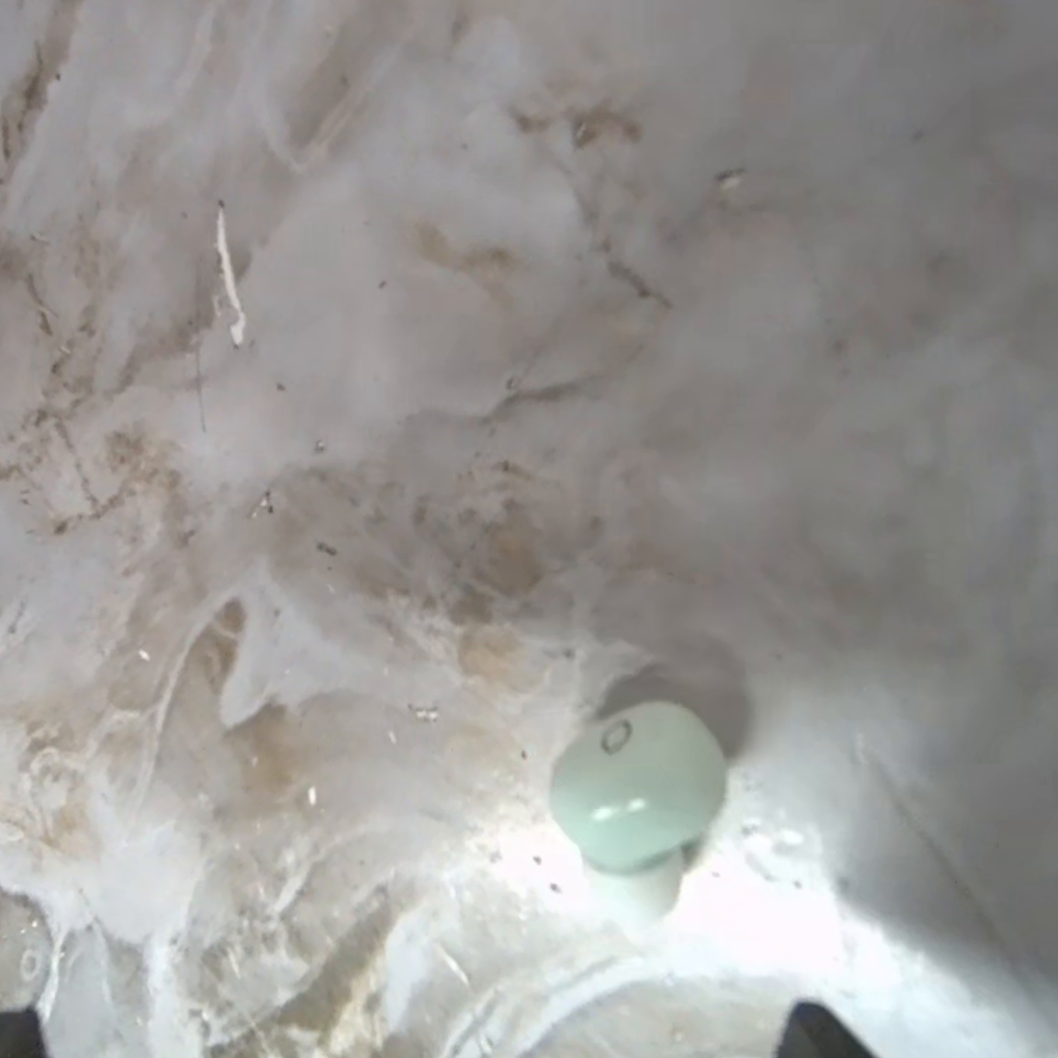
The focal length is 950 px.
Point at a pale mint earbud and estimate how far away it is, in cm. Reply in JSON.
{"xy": [642, 777], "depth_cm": 11.3}
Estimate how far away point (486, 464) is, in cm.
12.5
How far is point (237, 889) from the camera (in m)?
0.166
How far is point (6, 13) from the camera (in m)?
0.160
